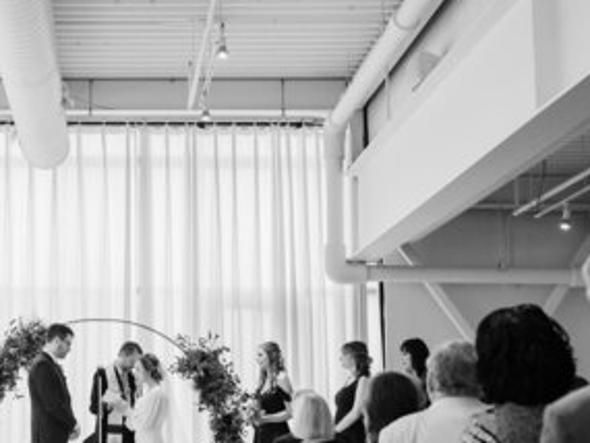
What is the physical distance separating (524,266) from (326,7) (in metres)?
4.57

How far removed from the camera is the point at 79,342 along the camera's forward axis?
10115 mm

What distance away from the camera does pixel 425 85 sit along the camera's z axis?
316 inches

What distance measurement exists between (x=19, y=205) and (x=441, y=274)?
165 inches

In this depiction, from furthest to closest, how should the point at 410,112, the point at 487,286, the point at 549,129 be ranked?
1. the point at 487,286
2. the point at 410,112
3. the point at 549,129

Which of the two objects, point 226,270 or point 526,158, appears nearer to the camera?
point 526,158

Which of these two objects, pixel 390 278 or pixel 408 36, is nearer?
pixel 408 36

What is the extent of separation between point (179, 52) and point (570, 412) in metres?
7.94

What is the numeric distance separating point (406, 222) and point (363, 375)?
6.66 ft

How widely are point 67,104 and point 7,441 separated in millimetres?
3214

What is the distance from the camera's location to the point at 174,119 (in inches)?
421

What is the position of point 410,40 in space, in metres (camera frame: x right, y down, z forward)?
(0.86, -1.40, 8.89)

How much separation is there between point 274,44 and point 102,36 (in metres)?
1.47

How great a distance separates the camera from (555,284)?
1204 centimetres

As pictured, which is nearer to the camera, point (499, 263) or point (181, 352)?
point (181, 352)

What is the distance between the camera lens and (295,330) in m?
10.5

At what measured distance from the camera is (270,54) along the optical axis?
983 centimetres

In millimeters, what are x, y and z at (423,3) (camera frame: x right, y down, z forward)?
(846, -1489, 7884)

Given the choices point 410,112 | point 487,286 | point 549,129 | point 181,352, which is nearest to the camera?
point 549,129

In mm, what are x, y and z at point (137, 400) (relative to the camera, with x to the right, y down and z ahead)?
(-1190, 1362, 8242)

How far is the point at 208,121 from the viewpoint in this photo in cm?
1063

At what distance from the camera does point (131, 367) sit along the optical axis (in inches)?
330

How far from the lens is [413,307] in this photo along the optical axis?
11263mm
